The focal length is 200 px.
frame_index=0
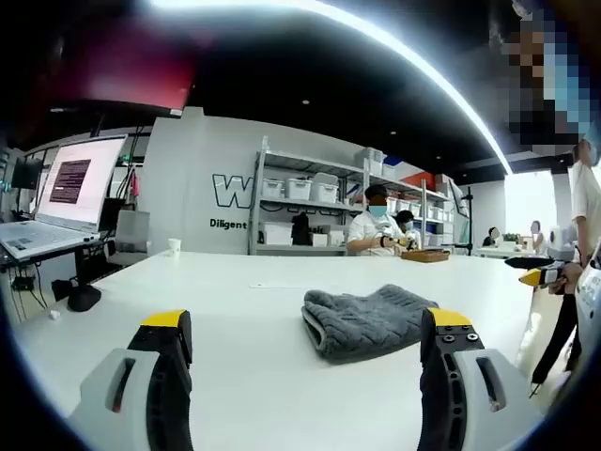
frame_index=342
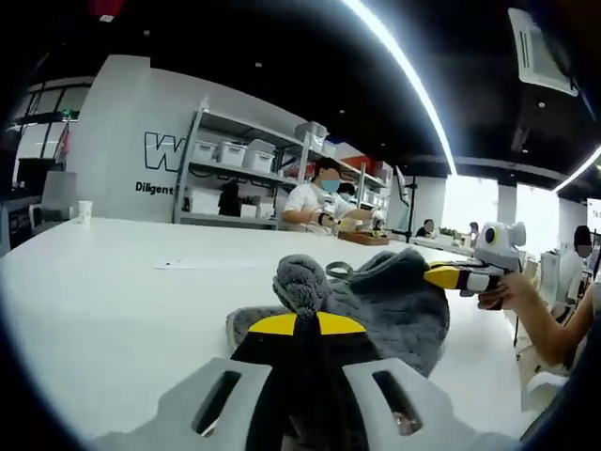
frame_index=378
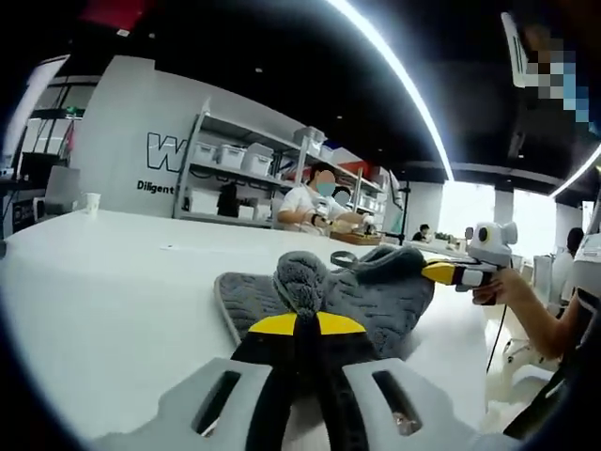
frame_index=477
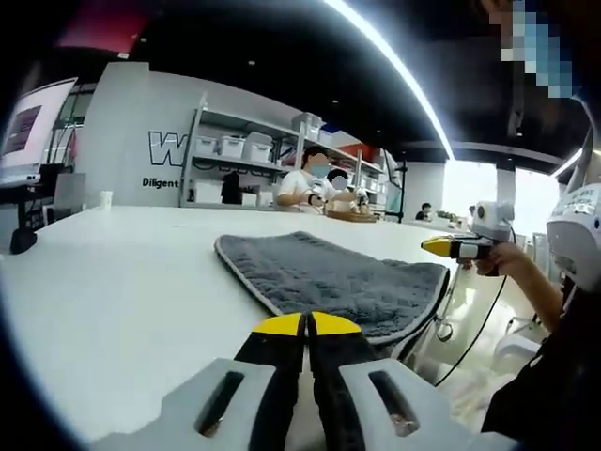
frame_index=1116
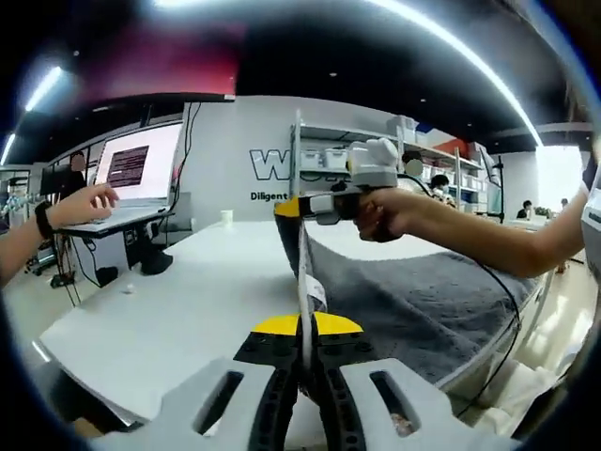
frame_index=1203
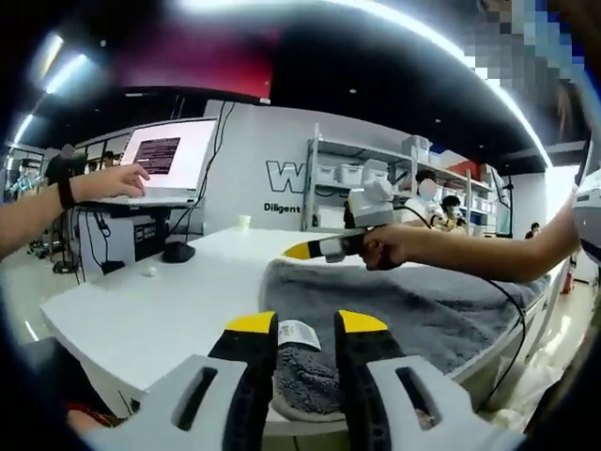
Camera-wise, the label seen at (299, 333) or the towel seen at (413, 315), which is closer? the label
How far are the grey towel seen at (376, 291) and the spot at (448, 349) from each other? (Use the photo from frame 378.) 0.14 m
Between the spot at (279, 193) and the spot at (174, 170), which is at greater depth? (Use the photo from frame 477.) the spot at (174, 170)
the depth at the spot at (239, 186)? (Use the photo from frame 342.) 2.87 m
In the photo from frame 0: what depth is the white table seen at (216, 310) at 0.36 m
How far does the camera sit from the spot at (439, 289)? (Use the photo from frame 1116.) 0.27 m
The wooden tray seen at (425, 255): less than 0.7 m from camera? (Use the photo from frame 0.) no
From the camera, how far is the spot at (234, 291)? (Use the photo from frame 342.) 0.32 m
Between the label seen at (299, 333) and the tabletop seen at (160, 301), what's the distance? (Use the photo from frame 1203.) 0.18 m
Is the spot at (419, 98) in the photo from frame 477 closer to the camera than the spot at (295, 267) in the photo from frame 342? no
